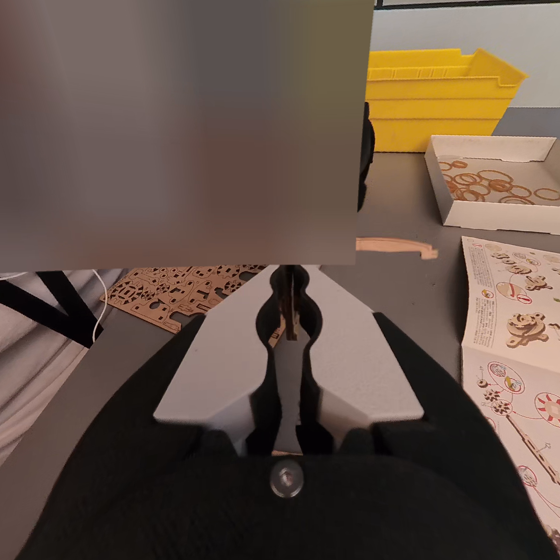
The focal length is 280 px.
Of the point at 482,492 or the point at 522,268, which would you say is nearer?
the point at 482,492

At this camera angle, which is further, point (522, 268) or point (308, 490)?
point (522, 268)

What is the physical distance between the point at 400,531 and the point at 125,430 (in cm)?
5.7

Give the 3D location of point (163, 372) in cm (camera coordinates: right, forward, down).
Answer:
(-3.1, 7.6, 2.5)

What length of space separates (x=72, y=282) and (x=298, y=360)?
0.711ft

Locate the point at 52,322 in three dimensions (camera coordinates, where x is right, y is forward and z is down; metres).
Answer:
(-0.186, 0.238, 0.036)

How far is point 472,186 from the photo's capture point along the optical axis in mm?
368

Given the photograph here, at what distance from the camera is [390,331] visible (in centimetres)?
8.6

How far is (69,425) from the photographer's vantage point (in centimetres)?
19.8

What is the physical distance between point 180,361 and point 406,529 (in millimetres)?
63

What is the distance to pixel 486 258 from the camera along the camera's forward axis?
265 mm

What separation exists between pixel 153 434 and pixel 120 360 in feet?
0.65

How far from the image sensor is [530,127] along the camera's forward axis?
483 mm

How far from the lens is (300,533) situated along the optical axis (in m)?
0.04

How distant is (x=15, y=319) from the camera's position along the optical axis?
0.707ft

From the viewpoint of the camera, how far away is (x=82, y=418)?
7.91 inches

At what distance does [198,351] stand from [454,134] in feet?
1.65

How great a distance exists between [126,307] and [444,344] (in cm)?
28.0

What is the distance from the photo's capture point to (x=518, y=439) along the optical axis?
166 mm

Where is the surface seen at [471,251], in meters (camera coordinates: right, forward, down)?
(0.195, 0.276, -0.028)
